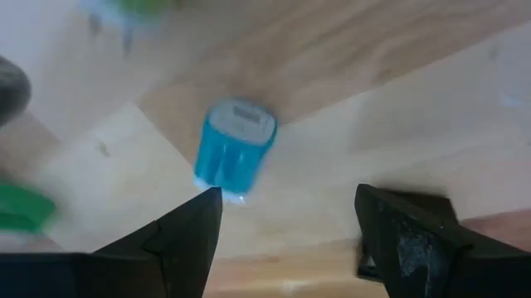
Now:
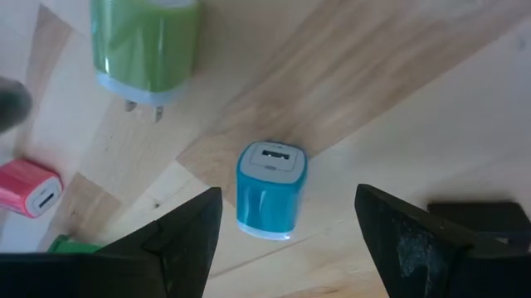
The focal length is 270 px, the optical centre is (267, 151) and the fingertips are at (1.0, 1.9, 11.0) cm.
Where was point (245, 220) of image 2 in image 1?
[201, 175]
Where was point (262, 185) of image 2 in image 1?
[229, 142]
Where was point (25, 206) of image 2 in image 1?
out of view
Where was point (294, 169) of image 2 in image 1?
[263, 132]
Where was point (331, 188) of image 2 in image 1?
[292, 159]
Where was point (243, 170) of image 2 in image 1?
[212, 125]
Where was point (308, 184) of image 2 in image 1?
[272, 150]
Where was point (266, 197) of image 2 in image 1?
[230, 156]
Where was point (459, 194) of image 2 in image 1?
[404, 184]
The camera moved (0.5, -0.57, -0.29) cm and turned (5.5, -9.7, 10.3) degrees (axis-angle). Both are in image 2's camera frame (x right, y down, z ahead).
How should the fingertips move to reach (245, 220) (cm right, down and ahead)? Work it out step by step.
Same point in image 1: (201, 175)
Lens distortion: small
With the camera's turn undone = (201, 175) rotated by (-5.5, 9.7, -10.3) degrees = (255, 208)
Disparity in y = 208 - 220 = -12 px
Pixels from centre = 208 - 151 = 57 px
Depth = (focal length * move down - pixels from centre * move ahead) / disparity = (270 * (-0.57) - 57 * (-0.29)) / (-12) = (-153.9 - (-16.53)) / (-12) = -137.37 / (-12) = 11.4 cm
Right of the camera = (x - centre x) * depth / focal length = (245 - 267) * 11.4 / 270 = -0.9 cm
Down from the camera = (y - centre y) * depth / focal length = (220 - 151) * 11.4 / 270 = 2.9 cm
From the fingertips = (right, down, depth) - fingertips = (-0.9, 2.9, 11.4) - (1.0, 1.9, 11.0) = (-1.9, 1.0, 0.4) cm
Between the fingers? maybe
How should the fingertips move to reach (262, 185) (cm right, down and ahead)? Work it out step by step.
Same point in image 1: (229, 142)
Lens distortion: small
With the camera's turn undone = (229, 142) rotated by (-5.5, 9.7, -10.3) degrees = (276, 171)
Disparity in x = 276 - 262 = 14 px
Pixels from centre = 276 - 267 = 9 px
Depth = (focal length * move right - pixels from centre * move ahead) / disparity = (270 * 0.5 - 9 * (-0.29)) / 14 = (135 - (-2.61)) / 14 = 137.61 / 14 = 9.8 cm
Right of the camera = (x - centre x) * depth / focal length = (262 - 267) * 9.8 / 270 = -0.2 cm
Down from the camera = (y - centre y) * depth / focal length = (185 - 151) * 9.8 / 270 = 1.2 cm
From the fingertips = (right, down, depth) - fingertips = (-0.2, 1.2, 9.8) - (1.0, 1.9, 11.0) = (-1.2, -0.7, -1.2) cm
Between the fingers? maybe
